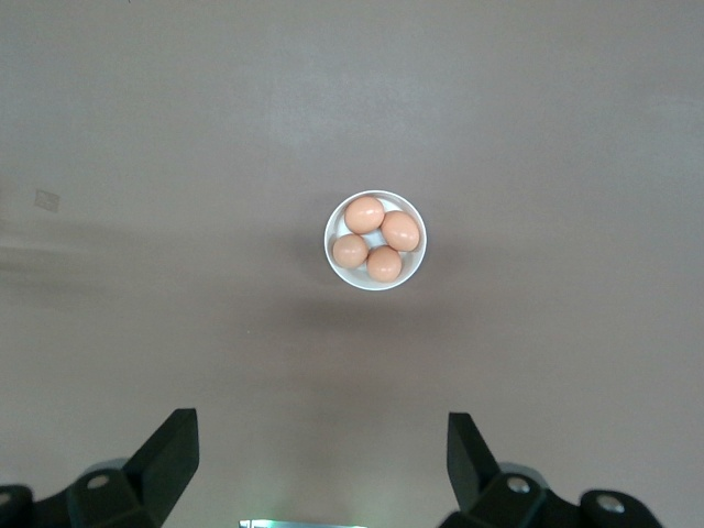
Operator: If each were laid down on its own shelf, which would need the shorter shelf, the white bowl at (x=358, y=277) or the egg at (x=365, y=211)?
Robot: the egg
Operator: Holding which one near the lens would still let the robot see more of the scene, the white bowl at (x=358, y=277) or the egg at (x=365, y=211)?
Robot: the egg
